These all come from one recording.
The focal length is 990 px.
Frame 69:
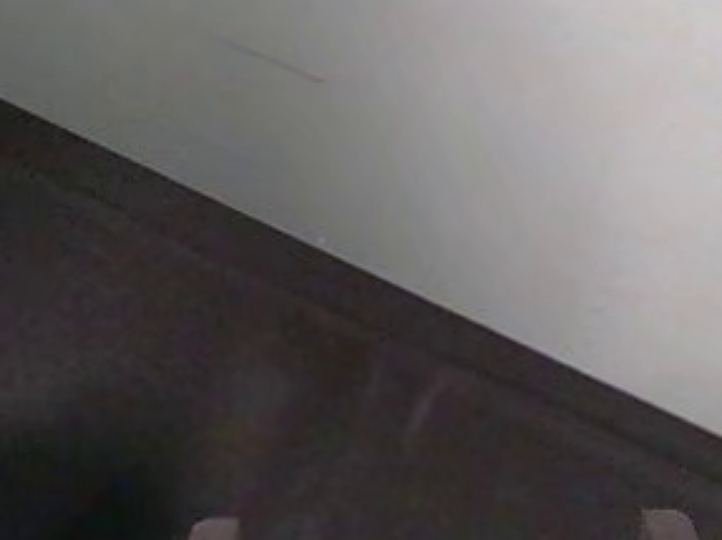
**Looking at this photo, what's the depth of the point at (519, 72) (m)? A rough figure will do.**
0.68

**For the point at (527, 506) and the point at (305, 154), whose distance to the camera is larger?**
point at (305, 154)

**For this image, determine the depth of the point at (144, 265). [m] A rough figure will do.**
0.39

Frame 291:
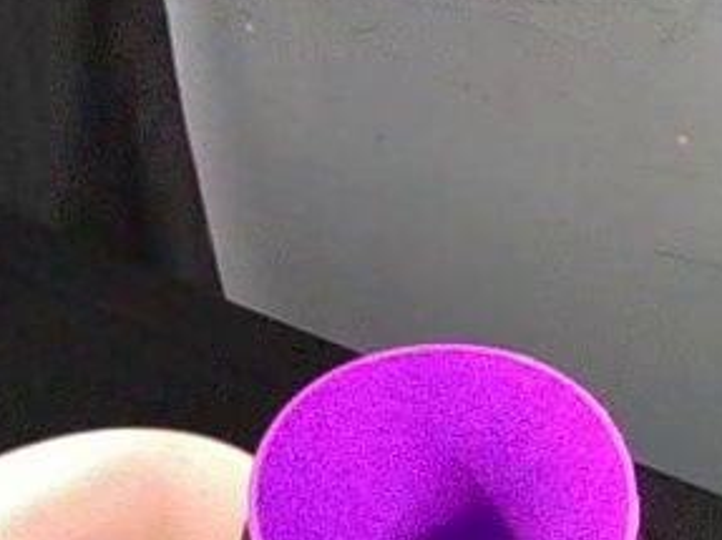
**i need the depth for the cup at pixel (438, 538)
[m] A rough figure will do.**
0.17

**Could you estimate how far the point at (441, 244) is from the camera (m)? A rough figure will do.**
0.86

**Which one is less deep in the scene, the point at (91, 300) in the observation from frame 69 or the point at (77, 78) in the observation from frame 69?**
point at (91, 300) in the observation from frame 69

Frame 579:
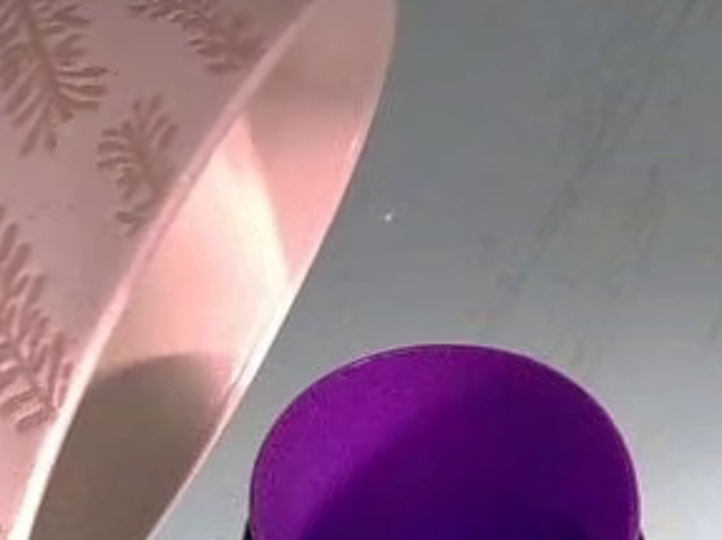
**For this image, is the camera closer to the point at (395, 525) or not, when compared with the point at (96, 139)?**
Nope

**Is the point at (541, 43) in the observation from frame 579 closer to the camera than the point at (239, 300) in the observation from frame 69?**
Nope

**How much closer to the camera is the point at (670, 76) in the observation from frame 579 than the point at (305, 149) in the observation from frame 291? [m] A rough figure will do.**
0.23

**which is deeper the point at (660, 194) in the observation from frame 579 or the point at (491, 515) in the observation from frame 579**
point at (660, 194) in the observation from frame 579

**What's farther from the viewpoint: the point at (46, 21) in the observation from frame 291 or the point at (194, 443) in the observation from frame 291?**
point at (46, 21) in the observation from frame 291

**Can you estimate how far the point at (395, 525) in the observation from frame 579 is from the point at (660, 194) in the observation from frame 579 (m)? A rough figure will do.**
0.56

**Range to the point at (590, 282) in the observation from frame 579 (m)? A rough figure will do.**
0.69

